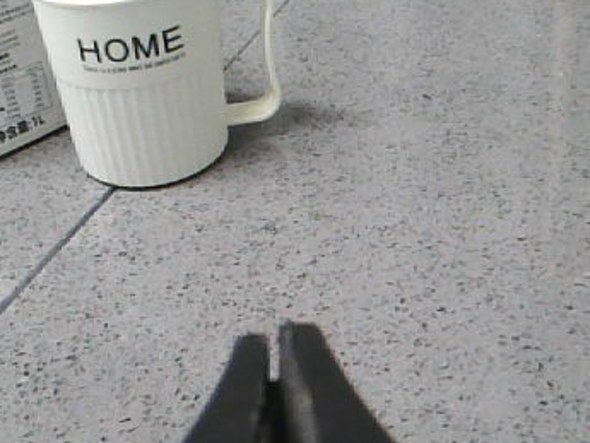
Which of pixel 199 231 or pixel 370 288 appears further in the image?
pixel 199 231

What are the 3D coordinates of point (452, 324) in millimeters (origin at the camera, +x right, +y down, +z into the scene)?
(56, 37, 308)

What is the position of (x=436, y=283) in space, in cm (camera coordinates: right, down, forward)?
(5.4, 2.3, 32.6)

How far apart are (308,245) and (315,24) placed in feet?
0.733

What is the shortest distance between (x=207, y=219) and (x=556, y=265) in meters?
0.145

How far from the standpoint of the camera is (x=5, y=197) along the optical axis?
0.395 meters

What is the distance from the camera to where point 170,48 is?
1.161 feet

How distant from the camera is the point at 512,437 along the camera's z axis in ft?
0.881

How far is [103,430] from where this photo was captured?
280 millimetres

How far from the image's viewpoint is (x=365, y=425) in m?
0.088

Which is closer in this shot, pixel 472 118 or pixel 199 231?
pixel 199 231

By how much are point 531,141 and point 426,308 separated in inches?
5.06

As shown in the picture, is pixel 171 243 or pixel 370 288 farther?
pixel 171 243

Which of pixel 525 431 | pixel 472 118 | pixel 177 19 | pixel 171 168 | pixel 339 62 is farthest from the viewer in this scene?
pixel 339 62

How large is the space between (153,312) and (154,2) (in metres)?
0.125

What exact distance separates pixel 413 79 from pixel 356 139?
68 mm

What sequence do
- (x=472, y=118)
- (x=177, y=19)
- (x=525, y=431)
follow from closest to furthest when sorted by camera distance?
1. (x=525, y=431)
2. (x=177, y=19)
3. (x=472, y=118)

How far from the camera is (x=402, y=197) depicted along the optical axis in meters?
0.373

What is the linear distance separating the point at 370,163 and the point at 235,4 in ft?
0.730

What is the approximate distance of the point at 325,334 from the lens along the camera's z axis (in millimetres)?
309

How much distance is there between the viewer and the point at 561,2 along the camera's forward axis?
528 mm

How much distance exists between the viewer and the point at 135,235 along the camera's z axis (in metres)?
0.364

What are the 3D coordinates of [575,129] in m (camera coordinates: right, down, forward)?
(0.135, -0.045, 0.408)
